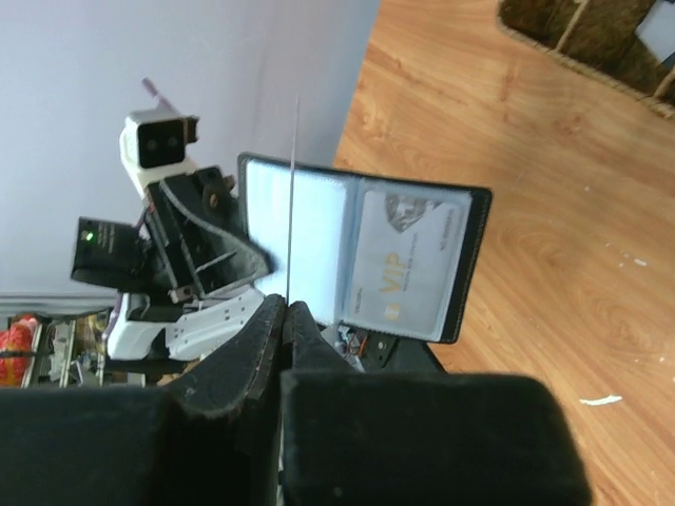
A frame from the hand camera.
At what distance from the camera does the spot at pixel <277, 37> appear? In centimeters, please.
70.2 cm.
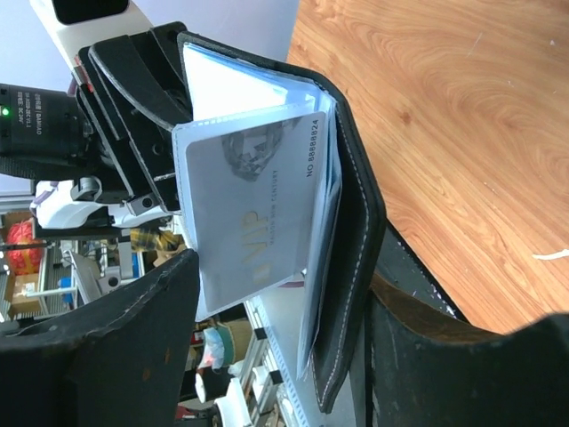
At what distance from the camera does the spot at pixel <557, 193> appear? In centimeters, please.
28.8 cm.
